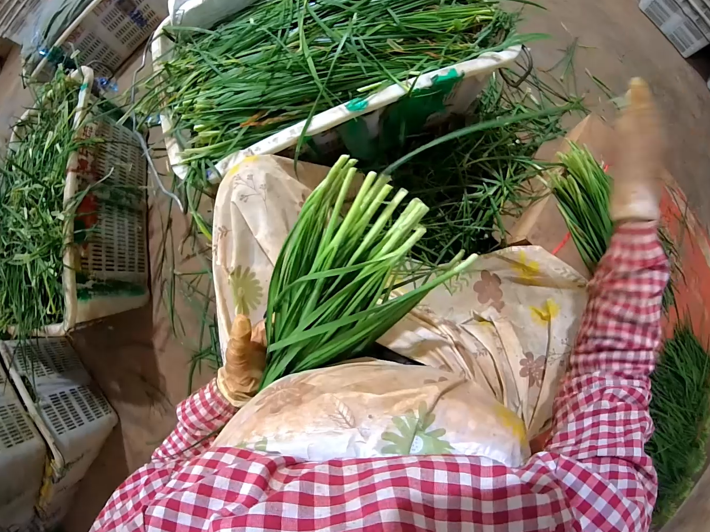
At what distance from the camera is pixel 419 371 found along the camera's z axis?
0.969ft

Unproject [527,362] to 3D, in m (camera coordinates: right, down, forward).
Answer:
(0.253, 0.145, 0.415)

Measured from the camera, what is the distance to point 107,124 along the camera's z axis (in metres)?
0.616

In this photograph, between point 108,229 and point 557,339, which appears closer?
point 557,339

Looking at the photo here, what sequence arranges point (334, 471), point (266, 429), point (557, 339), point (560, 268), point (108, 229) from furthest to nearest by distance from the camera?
1. point (108, 229)
2. point (560, 268)
3. point (557, 339)
4. point (266, 429)
5. point (334, 471)

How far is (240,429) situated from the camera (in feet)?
0.748

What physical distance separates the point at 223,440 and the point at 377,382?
5.52 inches

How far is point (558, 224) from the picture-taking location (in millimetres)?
505

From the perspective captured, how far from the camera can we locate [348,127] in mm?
543

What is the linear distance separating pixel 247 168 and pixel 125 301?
609 mm

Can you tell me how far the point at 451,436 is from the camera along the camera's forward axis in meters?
0.210

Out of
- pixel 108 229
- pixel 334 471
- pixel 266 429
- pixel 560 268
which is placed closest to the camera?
pixel 334 471

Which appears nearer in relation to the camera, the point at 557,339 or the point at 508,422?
the point at 508,422

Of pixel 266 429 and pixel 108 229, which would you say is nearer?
pixel 266 429

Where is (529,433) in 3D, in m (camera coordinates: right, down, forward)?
(0.251, 0.247, 0.376)

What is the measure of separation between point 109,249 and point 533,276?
0.949 meters

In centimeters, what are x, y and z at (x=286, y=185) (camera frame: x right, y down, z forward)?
(-9.1, -10.7, 41.6)

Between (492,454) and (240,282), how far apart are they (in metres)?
0.353

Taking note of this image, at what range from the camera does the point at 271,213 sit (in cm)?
39.7

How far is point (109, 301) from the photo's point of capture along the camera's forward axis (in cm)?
63.6

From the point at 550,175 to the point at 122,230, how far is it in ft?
3.318

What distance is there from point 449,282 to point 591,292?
0.372 meters

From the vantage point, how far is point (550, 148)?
0.651 m
